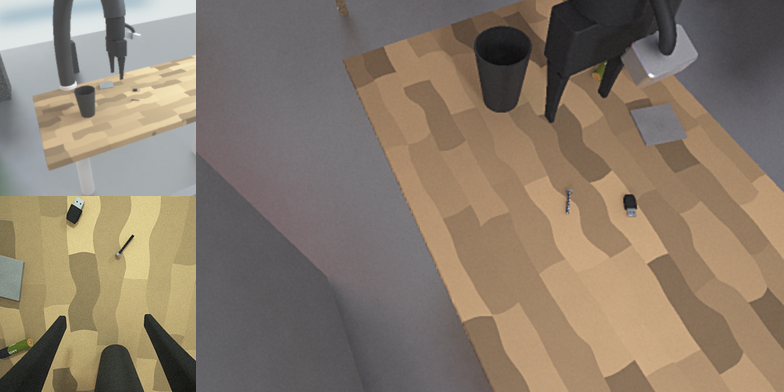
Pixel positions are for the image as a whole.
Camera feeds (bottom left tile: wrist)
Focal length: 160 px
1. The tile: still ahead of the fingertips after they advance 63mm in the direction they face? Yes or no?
yes
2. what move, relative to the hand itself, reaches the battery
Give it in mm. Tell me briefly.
Travel 165mm to the left, 112mm down and 112mm forward.
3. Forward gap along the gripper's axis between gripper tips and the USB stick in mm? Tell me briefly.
Around 112mm to go.
